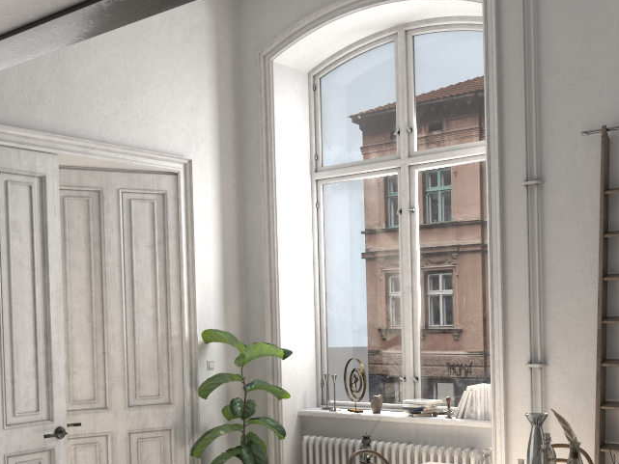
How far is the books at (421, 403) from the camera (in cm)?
640.1
